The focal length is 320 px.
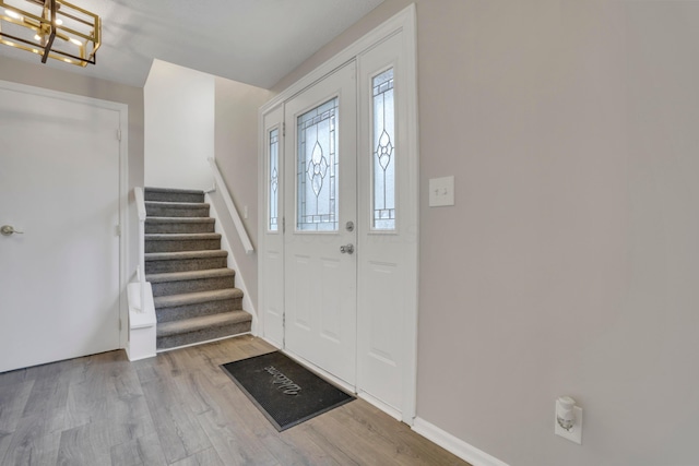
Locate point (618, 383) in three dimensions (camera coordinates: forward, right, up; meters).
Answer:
(1.01, 0.86, -0.48)

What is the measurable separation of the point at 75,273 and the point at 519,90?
3186 millimetres

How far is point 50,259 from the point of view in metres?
2.40

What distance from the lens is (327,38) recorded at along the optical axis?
2.12 meters

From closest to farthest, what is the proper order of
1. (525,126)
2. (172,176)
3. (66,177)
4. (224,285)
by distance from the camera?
(525,126)
(66,177)
(224,285)
(172,176)

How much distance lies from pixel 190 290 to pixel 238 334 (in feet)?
2.16

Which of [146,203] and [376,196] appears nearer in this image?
[376,196]

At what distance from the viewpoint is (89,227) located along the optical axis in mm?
2547

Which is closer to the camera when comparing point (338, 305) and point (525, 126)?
point (525, 126)

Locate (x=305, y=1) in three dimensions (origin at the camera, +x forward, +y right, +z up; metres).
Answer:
(1.76, -0.24, 1.28)

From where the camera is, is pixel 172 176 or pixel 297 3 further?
pixel 172 176

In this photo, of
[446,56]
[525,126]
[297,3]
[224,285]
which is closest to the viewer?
[525,126]

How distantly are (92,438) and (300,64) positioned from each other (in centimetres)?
261

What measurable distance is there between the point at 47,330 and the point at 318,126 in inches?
99.8

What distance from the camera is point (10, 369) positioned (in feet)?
7.47

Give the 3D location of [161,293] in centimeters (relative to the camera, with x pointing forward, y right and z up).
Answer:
(298, -176, -56)

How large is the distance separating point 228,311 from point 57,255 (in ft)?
4.63

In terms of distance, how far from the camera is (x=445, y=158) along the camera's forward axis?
149 centimetres

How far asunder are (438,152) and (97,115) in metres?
2.74

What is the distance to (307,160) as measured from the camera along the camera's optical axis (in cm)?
241

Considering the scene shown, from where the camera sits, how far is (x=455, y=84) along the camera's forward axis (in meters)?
1.45

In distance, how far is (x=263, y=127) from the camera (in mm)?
2922

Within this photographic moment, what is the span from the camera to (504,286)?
1.29m
